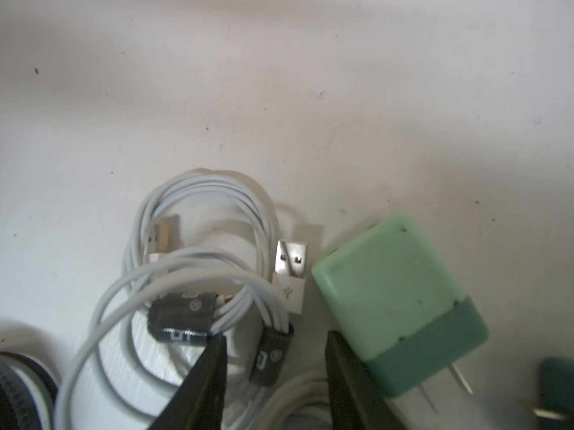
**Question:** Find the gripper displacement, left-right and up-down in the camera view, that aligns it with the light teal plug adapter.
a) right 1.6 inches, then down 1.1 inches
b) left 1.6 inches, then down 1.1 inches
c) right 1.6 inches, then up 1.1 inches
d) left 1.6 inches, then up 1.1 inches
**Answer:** c

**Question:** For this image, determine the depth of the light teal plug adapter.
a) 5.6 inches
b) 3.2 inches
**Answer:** b

